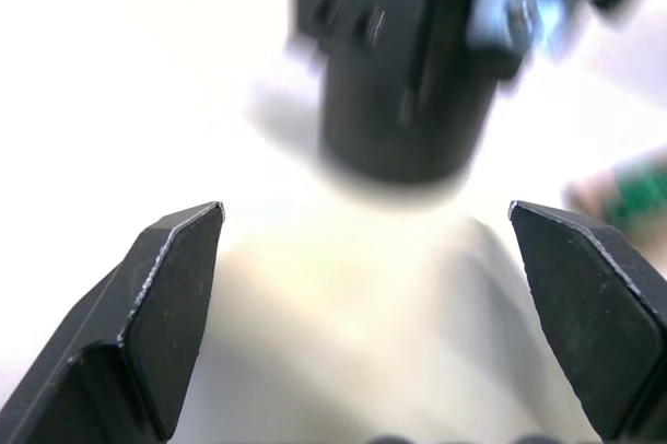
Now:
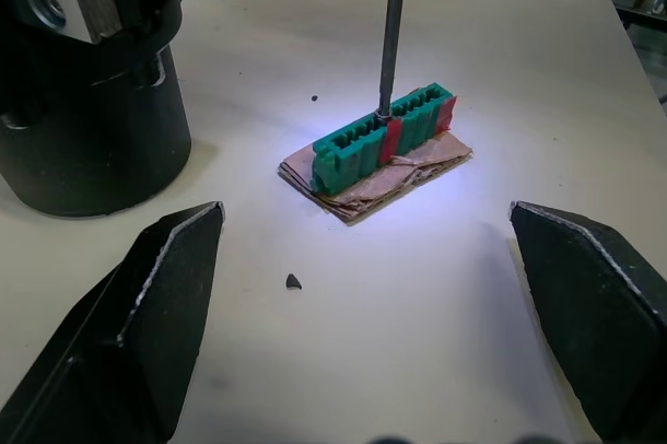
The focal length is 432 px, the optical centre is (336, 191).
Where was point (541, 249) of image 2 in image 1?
on the gripper
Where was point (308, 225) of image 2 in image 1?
hidden
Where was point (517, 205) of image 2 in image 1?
on the gripper
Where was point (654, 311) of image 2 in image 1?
on the gripper
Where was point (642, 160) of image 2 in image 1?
out of view
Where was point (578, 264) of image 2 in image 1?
on the gripper
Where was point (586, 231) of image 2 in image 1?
on the gripper
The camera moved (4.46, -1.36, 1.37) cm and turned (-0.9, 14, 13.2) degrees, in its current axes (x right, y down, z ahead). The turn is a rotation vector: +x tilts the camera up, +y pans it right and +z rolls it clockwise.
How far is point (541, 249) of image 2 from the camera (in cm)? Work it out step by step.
Match in image 1: it moves with the camera, so can't triangulate
Estimated depth ≈ 8.6 cm
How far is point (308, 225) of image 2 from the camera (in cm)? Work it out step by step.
Match in image 1: hidden, so can't triangulate
Estimated depth ≈ 11.1 cm
